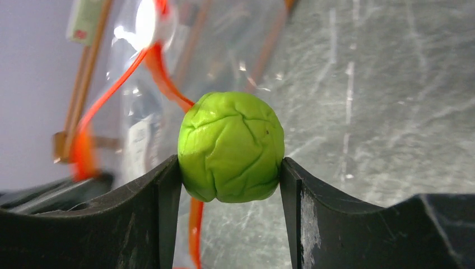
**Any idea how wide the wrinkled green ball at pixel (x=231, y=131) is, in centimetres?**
I'd say 5.8cm.

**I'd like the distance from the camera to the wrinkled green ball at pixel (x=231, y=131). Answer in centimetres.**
Around 12.3cm.

